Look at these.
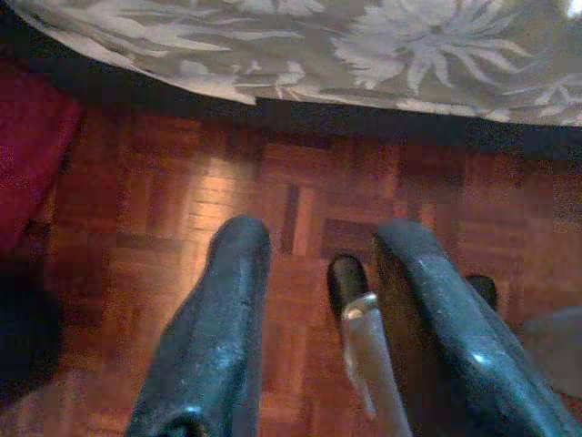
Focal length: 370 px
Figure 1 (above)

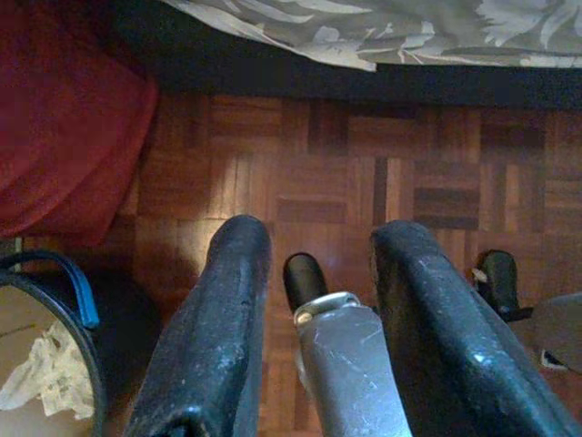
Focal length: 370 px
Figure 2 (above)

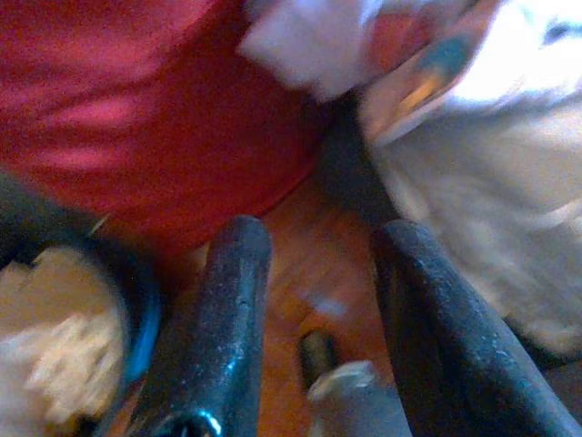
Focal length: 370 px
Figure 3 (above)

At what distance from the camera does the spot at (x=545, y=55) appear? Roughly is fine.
225mm
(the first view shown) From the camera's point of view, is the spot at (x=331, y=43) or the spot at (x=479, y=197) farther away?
The spot at (x=479, y=197)
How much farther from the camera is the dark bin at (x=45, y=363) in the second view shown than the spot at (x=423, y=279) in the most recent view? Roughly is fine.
430mm
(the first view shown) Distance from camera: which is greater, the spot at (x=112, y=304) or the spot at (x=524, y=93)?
The spot at (x=112, y=304)
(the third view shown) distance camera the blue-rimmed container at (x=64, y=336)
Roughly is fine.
510mm
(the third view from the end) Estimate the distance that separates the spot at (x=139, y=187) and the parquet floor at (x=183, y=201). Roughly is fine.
87mm
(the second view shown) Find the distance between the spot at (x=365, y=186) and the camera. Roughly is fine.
672mm
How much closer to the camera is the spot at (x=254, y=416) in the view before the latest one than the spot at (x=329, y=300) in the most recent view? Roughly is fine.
595mm
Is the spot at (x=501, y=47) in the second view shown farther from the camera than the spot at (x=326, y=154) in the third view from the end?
No
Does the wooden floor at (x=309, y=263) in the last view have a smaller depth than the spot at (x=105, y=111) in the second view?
No
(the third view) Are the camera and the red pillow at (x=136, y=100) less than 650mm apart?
Yes
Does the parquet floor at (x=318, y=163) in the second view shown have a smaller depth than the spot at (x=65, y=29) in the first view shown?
No
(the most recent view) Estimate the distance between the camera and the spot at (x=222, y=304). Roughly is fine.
63mm
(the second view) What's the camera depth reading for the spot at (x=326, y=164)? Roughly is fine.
671mm
